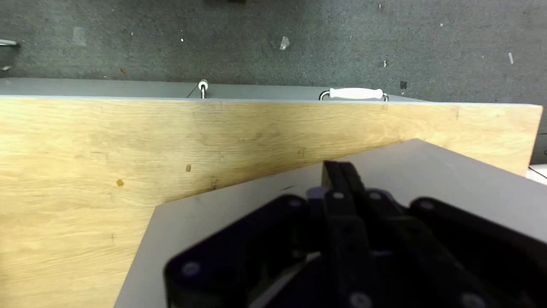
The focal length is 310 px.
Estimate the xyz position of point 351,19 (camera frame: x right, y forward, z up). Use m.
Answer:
(0.316, 1.300, 0.561)

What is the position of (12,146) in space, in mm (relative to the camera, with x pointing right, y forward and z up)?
(-345, 412, 12)

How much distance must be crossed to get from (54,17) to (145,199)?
3.532ft

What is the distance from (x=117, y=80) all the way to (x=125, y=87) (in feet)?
0.982

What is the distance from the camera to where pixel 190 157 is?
0.454 metres

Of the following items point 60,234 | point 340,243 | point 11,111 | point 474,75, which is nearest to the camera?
point 340,243

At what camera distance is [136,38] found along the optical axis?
1.200 metres

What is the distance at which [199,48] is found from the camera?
1242 mm

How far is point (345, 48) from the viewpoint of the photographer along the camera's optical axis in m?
1.323

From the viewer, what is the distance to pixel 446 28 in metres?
1.376

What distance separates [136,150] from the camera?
0.439 meters

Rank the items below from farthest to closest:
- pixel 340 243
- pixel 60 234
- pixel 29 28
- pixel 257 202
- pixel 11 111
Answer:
pixel 29 28 → pixel 60 234 → pixel 11 111 → pixel 257 202 → pixel 340 243

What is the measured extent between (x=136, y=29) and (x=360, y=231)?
1.326 meters

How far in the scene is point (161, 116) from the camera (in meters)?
0.430

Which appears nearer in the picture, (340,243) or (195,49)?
(340,243)

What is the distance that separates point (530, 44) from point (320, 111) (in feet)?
5.157

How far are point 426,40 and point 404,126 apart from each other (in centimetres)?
109.1

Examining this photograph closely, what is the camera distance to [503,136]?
1.796ft

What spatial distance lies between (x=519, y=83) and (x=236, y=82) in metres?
1.342

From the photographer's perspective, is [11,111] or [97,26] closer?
[11,111]

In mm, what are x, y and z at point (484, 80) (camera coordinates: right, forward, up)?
(979, 1468, 349)

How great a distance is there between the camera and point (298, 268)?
119 millimetres
